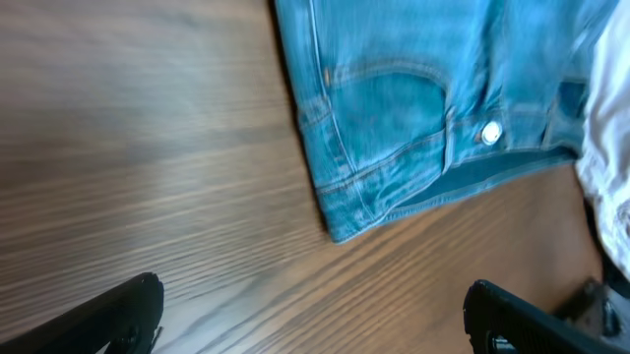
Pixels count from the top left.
Is the fabric located at (438, 84) less than 10 inches away from the gripper tips or not? (yes/no) Answer: yes
Estimate the left/right move needed to align the gripper with the metal button. Don't use digits. Answer: right by six inches
